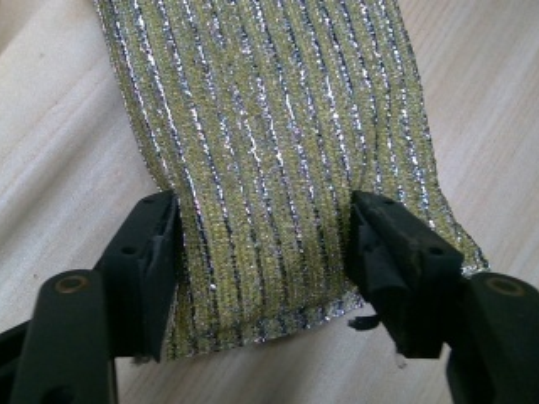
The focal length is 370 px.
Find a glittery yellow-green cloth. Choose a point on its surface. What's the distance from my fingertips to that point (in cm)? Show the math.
Where the fingertips would meet: pixel (265, 226), depth: about 11.4 cm
Glittery yellow-green cloth: pixel (272, 91), depth: about 9.2 cm
Forward = object depth - fingertip depth = 9.2 - 11.4 = -2.2 cm
Right of the fingertips: about 0.0 cm
Down from the fingertips: about -3.5 cm
Distance = sqrt(forward^2 + right^2 + down^2) = sqrt((-2.2)^2 + 0.0^2 + (-3.5)^2) = 4.1 cm
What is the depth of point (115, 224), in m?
0.11
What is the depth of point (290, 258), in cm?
8.9
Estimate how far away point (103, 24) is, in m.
0.10
